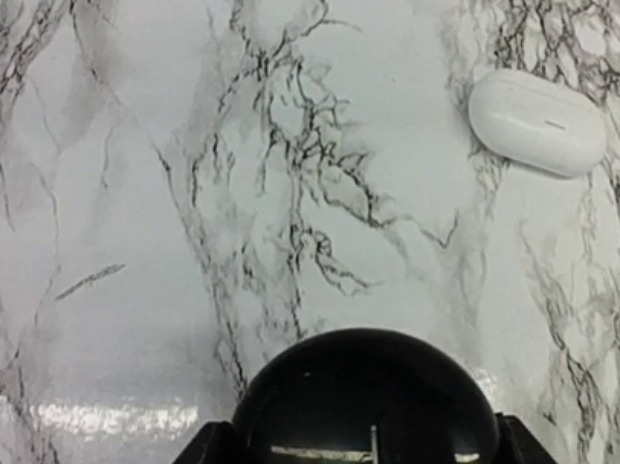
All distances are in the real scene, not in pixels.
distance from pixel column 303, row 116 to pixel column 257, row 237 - 52 mm
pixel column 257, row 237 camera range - 191 mm
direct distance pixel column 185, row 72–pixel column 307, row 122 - 55 mm
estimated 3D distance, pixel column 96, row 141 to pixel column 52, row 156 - 19 mm
